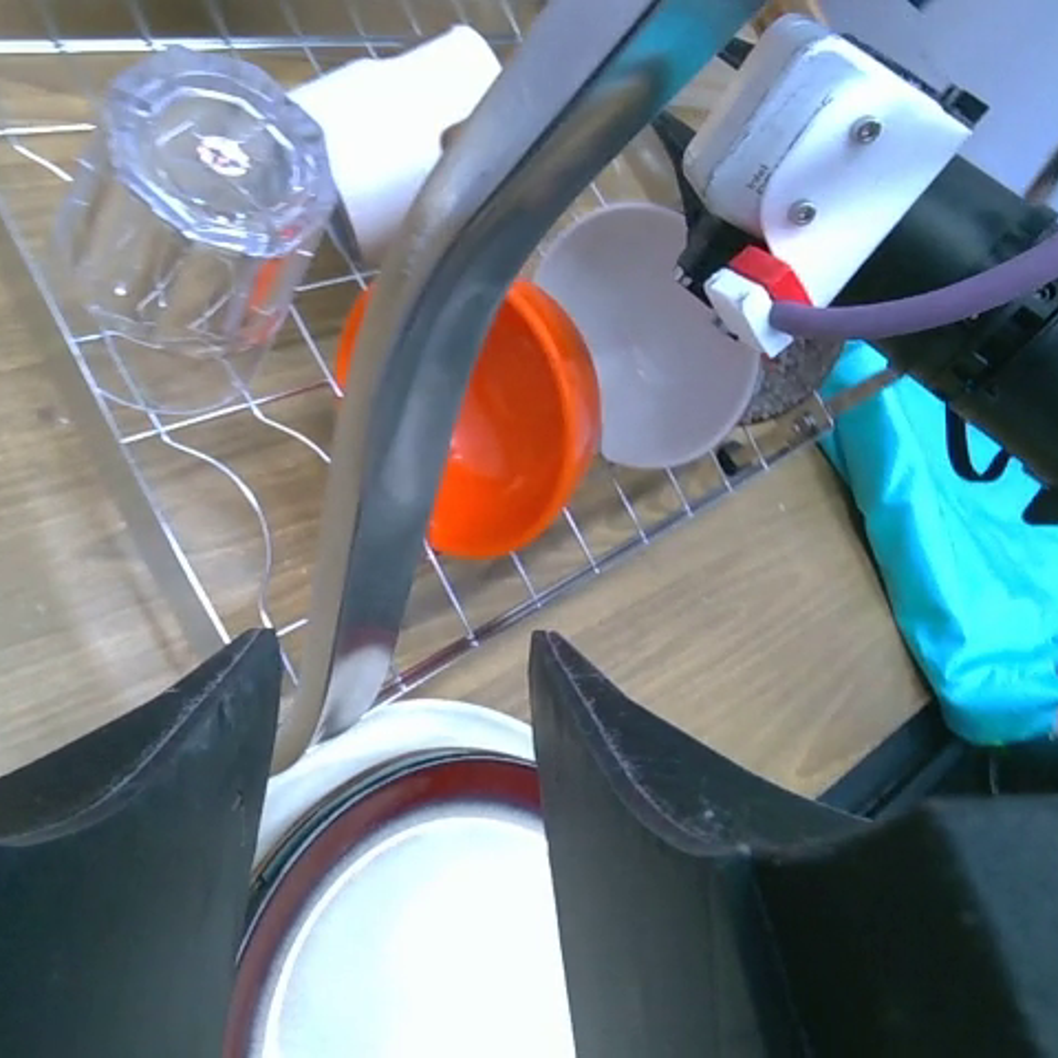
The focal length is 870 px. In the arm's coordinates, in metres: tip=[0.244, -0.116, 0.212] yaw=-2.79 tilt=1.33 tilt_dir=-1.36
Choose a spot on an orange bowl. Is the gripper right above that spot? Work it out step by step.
Orange bowl: pixel (525, 446)
Going straight down, the gripper lands at: (149, 787)
Error right in the picture ~ 0.097 m
Error up in the picture ~ 0.116 m
Picture right, in the arm's axes = (cos(yaw), sin(yaw)) = (cos(-2.79), sin(-2.79)) = (-0.939, -0.344)
Picture up, in the arm's axes = (-sin(yaw), cos(yaw)) = (0.344, -0.939)
Move = error right * picture right + error up * picture up = 0.097 * (-0.939, -0.344) + 0.116 * (0.344, -0.939) = (-0.051, -0.142) m
Goal = tip + move = (0.244, -0.116) + (-0.051, -0.142) = (0.193, -0.258) m
Length of the move = sqrt((-0.051)**2 + (-0.142)**2) = 0.151 m
Lined up (within 0.02 m)? 0.151 >= 0.02, so no
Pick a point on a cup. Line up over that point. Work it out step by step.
Cup: pixel (201, 199)
Going straight down, the gripper lands at: (149, 787)
Error right in the picture ~ -0.035 m (as if seen from straight overhead; perspective puts the point's pixel right of the landing spot)
Error up in the picture ~ 0.141 m
Picture right, in the arm's axes = (cos(yaw), sin(yaw)) = (cos(-2.79), sin(-2.79)) = (-0.939, -0.344)
Picture up, in the arm's axes = (-sin(yaw), cos(yaw)) = (0.344, -0.939)
Move = error right * picture right + error up * picture up = -0.035 * (-0.939, -0.344) + 0.141 * (0.344, -0.939) = (0.081, -0.120) m
Goal = tip + move = (0.244, -0.116) + (0.081, -0.120) = (0.325, -0.236) m
Length of the move = sqrt(0.081**2 + (-0.120)**2) = 0.145 m
Lined up already (within 0.02 m)? 0.145 >= 0.02, so no
